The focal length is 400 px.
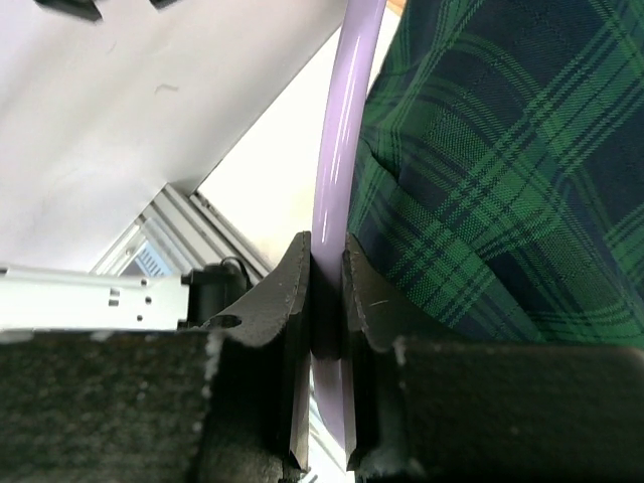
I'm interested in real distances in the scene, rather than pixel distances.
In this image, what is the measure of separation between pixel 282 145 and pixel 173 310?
14.98 inches

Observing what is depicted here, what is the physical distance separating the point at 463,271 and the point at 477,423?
0.432 feet

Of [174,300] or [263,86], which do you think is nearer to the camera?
[174,300]

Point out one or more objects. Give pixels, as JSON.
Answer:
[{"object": "lilac hanger", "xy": [340, 121]}]

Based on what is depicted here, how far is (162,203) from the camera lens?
63.6cm

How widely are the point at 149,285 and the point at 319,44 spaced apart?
1.717 feet

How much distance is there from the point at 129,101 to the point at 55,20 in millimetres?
114

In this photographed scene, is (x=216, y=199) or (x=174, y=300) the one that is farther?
(x=216, y=199)

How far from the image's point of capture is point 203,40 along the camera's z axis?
1.763 feet

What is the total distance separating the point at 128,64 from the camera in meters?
0.495

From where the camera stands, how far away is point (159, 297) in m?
0.367

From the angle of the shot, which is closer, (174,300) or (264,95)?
(174,300)

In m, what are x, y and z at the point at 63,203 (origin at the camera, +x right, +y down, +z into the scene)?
(-0.354, -0.071, 0.541)

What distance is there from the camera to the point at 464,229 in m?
0.166

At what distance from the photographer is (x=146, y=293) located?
1.180 ft

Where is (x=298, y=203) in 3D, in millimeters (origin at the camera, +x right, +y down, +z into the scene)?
(-36, -77, 604)

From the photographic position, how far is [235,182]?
2.169ft

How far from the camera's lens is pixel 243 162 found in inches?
26.48
